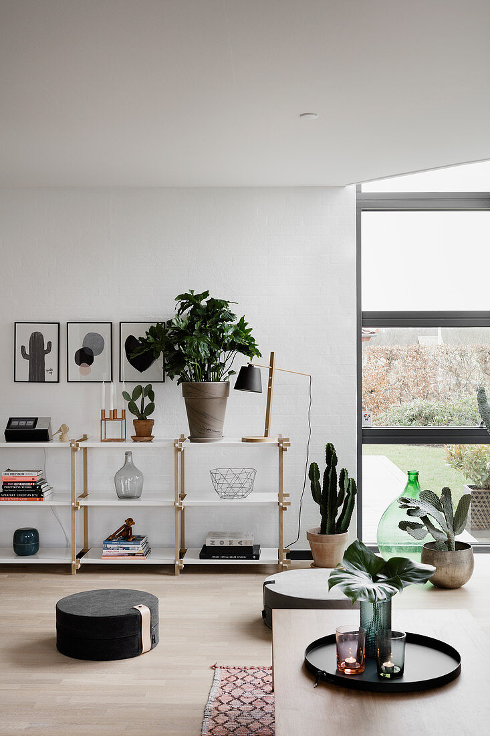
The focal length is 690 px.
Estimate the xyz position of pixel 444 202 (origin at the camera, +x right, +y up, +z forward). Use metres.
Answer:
(1.42, 1.18, 4.91)

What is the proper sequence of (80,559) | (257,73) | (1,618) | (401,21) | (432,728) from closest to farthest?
1. (432,728)
2. (401,21)
3. (257,73)
4. (1,618)
5. (80,559)

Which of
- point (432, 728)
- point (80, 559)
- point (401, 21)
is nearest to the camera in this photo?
point (432, 728)

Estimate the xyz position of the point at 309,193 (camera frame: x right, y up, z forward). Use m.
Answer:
(0.46, 1.23, 4.84)

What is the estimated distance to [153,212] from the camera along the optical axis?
15.9 ft

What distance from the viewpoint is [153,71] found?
2914 mm

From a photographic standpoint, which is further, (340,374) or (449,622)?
(340,374)

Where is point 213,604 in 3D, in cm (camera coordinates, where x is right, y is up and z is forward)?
(-18, -133, 387)

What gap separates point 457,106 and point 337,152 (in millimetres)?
853

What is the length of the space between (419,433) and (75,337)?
8.26 feet

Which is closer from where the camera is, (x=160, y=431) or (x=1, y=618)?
(x=1, y=618)

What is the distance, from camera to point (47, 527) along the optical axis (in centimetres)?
484

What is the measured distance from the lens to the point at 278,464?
188 inches

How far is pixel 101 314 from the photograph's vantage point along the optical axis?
15.9 feet

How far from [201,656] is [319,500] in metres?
1.52

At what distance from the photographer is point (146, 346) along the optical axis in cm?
444

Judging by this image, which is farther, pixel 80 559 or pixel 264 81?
pixel 80 559

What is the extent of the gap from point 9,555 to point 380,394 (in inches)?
110

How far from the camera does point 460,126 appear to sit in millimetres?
3627

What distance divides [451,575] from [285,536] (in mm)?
1207

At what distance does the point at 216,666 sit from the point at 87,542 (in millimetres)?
2047

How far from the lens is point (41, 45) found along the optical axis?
2674 mm

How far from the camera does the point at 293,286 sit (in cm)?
483
